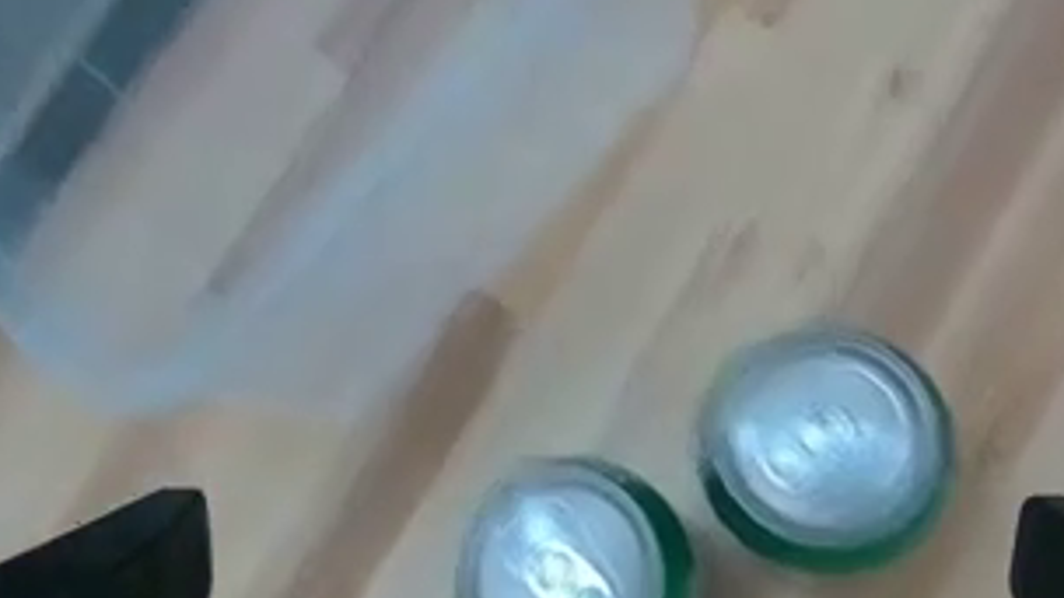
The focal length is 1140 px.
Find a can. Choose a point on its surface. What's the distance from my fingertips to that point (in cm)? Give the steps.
Where the fingertips would meet: pixel (616, 551), depth ≈ 11.0 cm
Can: pixel (575, 582), depth ≈ 29.0 cm
Ahead = object depth − fingertip depth = 29.0 − 11.0 = 18.0 cm
Right of the fingertips ≈ 0.6 cm
Down from the fingertips ≈ 3.9 cm
Total distance = √(ahead² + right² + down²) = √(18.0² + 0.6² + 3.9²) = 18.4 cm
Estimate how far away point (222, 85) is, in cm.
50.2
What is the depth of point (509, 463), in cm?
42.9
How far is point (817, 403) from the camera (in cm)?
28.6
